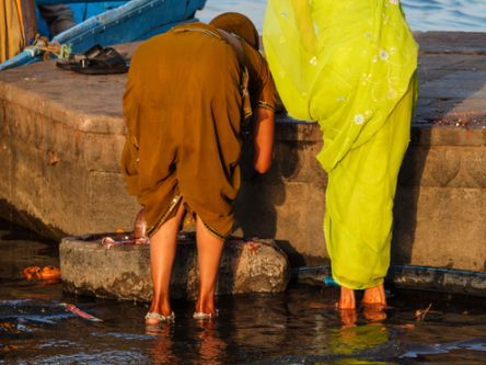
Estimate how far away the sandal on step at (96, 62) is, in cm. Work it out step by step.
Opposite edges: (56, 61), (128, 61)
Physical size ≈ 39.5 cm
Size in pixels = 128 - 56 = 72 px
Focal length ≈ 2810 px
Depth = focal length × physical size / size in pixels = 2810 × 39.5 / 72 = 1541.6 cm
